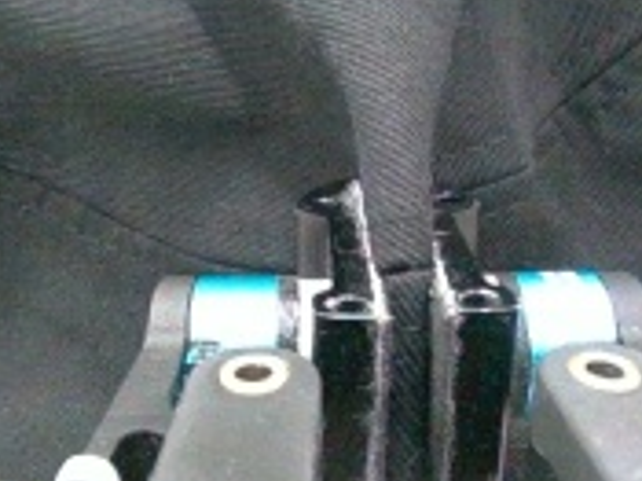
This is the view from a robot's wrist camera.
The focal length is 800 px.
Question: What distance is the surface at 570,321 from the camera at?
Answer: 0.086 m

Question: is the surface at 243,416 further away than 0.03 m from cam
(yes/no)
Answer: yes

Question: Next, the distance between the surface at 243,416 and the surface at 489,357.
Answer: 0.031 m

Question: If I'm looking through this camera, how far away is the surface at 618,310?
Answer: 0.086 m

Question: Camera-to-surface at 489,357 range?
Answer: 0.087 m

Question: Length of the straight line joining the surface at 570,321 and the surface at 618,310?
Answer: 0.005 m

